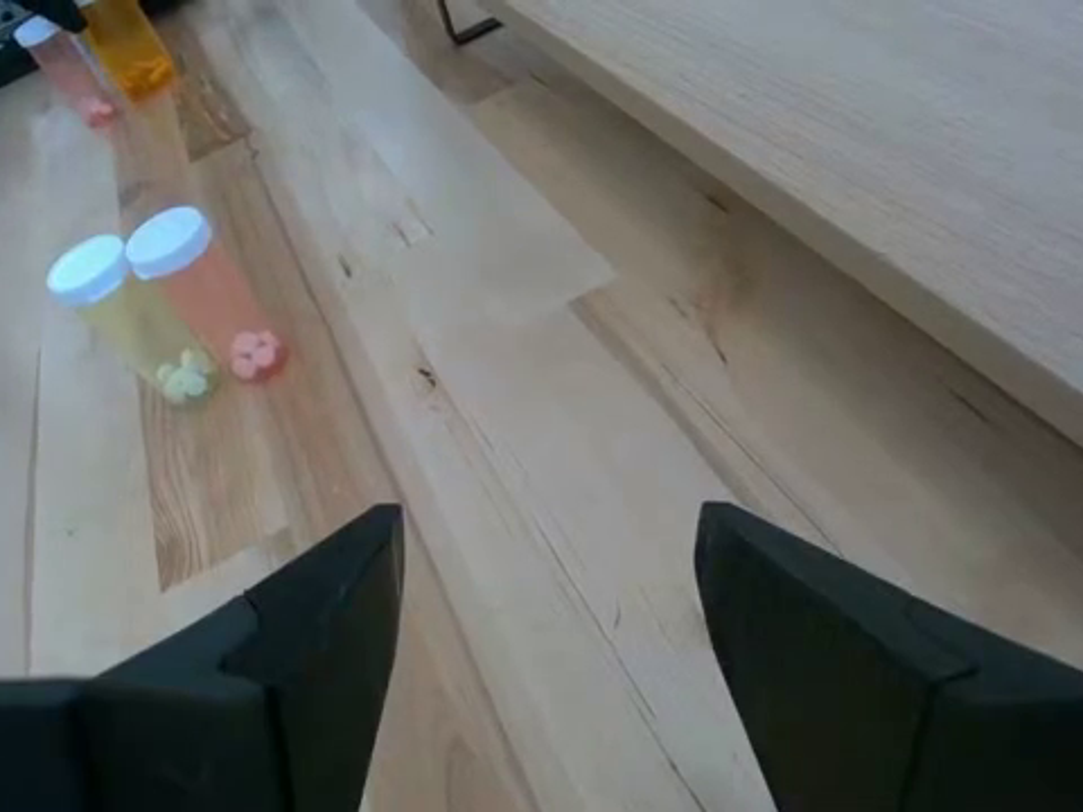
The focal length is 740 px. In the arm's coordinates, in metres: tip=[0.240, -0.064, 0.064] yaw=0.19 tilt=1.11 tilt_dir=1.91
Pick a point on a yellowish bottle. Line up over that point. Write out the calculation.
Yellowish bottle: pixel (120, 305)
Going straight down, the gripper lands at: (633, 707)
Error right in the image: about -0.143 m
Error up in the image: about 0.123 m
Image right, in the arm's axes = (cos(yaw), sin(yaw)) = (cos(0.19), sin(0.19)) = (0.982, 0.189)
Image up, in the arm's axes = (-sin(yaw), cos(yaw)) = (-0.189, 0.982)
Move = error right * image right + error up * image up = -0.143 * (0.982, 0.189) + 0.123 * (-0.189, 0.982) = (-0.164, 0.094) m
Target = tip + move = (0.240, -0.064) + (-0.164, 0.094) = (0.076, 0.030) m
Distance to move = sqrt((-0.164)^2 + 0.094^2) = 0.189 m
Already lined up (within 0.02 m)? 0.189 >= 0.02, so no
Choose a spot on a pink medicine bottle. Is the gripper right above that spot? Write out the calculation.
Pink medicine bottle: pixel (179, 260)
Going straight down, the gripper lands at: (633, 707)
Error right in the image: about -0.114 m
Error up in the image: about 0.123 m
Image right, in the arm's axes = (cos(yaw), sin(yaw)) = (cos(0.19), sin(0.19)) = (0.982, 0.189)
Image up, in the arm's axes = (-sin(yaw), cos(yaw)) = (-0.189, 0.982)
Move = error right * image right + error up * image up = -0.114 * (0.982, 0.189) + 0.123 * (-0.189, 0.982) = (-0.135, 0.099) m
Target = tip + move = (0.240, -0.064) + (-0.135, 0.099) = (0.105, 0.035) m
Distance to move = sqrt((-0.135)^2 + 0.099^2) = 0.167 m
Lined up (within 0.02 m)? 0.167 >= 0.02, so no
